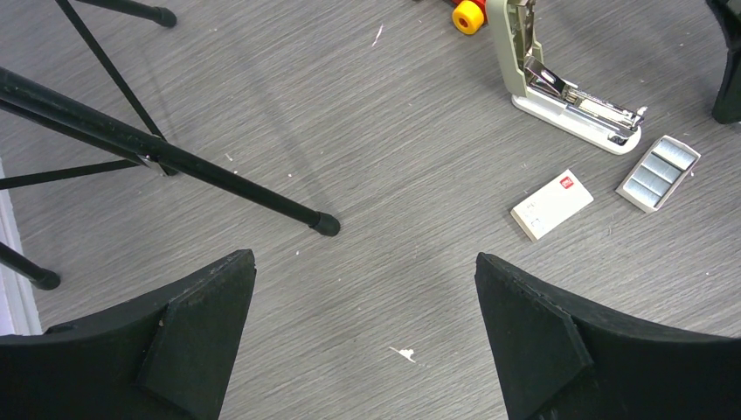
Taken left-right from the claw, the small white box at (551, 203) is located 14.6 centimeters to the right.
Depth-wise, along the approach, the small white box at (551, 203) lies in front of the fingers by 11.3 centimeters.
